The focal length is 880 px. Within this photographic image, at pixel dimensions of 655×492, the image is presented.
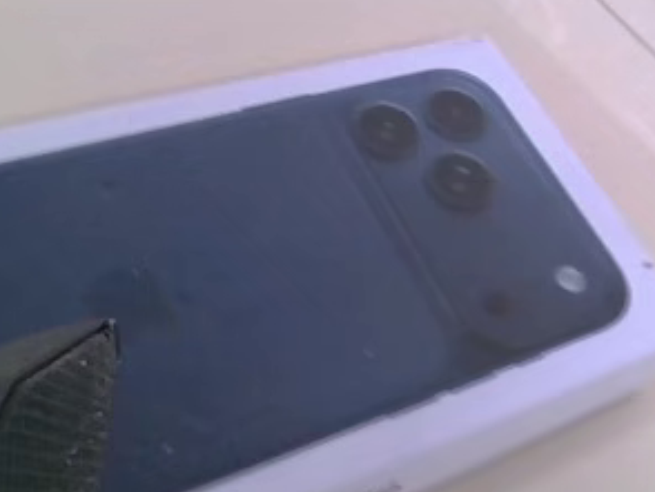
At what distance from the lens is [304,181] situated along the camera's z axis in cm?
18.8

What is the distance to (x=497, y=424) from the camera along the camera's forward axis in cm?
16.6

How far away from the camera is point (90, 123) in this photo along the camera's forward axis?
0.184m

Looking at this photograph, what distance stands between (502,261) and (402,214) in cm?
2.3

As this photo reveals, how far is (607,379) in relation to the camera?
179 millimetres

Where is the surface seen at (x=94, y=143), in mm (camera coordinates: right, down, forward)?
(-47, -21, 181)

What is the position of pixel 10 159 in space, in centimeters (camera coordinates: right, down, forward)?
(-6.2, -1.7, 17.4)

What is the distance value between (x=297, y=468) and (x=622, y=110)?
0.181m

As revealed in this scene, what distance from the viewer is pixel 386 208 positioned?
0.188 meters

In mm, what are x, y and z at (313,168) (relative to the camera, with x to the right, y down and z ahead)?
(-3, -17, 190)

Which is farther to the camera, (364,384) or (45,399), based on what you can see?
(364,384)

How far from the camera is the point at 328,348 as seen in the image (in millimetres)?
164

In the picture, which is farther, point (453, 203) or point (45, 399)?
point (453, 203)

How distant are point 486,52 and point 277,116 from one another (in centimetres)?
6.3

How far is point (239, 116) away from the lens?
19.4 centimetres

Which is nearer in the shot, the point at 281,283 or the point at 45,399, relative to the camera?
the point at 45,399

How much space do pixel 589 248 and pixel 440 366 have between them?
0.165 ft

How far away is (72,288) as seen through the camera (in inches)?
6.27

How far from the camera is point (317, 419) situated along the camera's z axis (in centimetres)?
15.5

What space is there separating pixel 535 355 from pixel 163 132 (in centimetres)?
8.9
